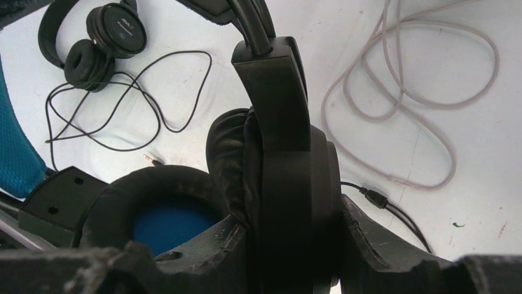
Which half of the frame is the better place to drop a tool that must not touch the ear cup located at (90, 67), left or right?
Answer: right
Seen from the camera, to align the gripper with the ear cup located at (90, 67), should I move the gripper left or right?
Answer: left
